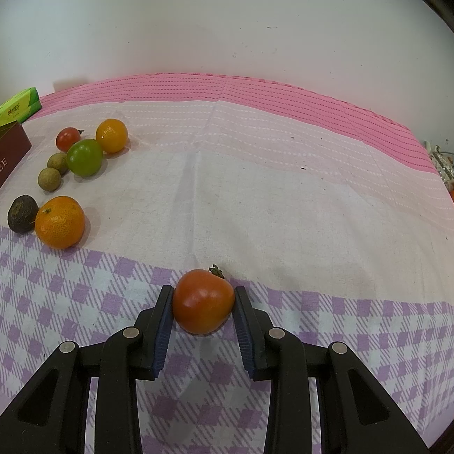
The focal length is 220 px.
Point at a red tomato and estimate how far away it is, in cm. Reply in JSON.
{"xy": [203, 301], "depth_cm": 10.0}
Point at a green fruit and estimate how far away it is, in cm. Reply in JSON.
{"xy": [84, 157], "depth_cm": 16.4}
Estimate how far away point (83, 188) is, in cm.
17.6
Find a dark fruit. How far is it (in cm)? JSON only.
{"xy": [22, 214], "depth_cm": 13.9}
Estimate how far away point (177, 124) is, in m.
0.228
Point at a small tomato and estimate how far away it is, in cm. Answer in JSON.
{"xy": [67, 138], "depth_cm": 19.3}
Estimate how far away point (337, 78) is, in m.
0.276
